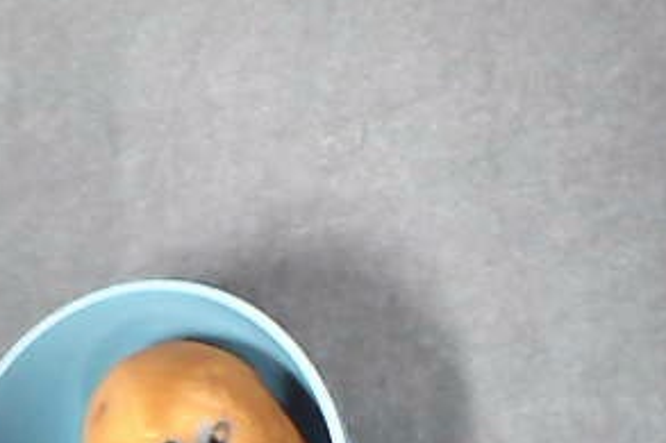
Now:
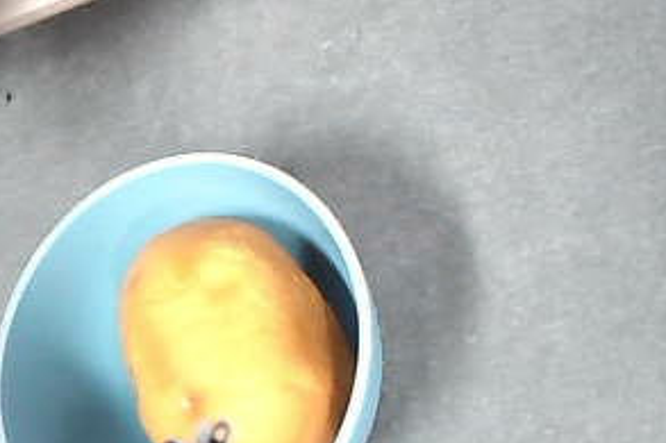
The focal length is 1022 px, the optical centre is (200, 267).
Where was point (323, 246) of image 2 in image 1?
[301, 382]
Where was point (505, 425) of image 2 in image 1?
out of view
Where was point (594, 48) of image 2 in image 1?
[617, 189]
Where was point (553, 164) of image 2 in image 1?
[562, 314]
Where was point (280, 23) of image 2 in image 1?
[281, 110]
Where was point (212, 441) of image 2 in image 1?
on the gripper
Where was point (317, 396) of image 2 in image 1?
out of view
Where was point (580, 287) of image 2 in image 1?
out of view
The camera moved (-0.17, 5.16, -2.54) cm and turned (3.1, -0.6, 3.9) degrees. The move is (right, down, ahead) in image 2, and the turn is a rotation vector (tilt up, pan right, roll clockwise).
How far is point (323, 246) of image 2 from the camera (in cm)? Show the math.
In image 1: (301, 382)
Lens distortion: small
Corrected for the turn = (301, 382) rotated by (-3.1, 0.6, -3.9) degrees = (322, 431)
Parallax in y = 431 - 246 = 185 px
Pixels from centre = 431 - 267 = 164 px
Depth = (focal length * move down - pixels from centre * move ahead) / parallax = (1022 * 5.16 - 164 * (-2.54)) / 185 = (5273.52 - (-416.56)) / 185 = 5690.08 / 185 = 30.8 cm
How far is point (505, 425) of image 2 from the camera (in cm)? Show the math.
In image 1: out of view, so can't triangulate
Depth: about 28.9 cm
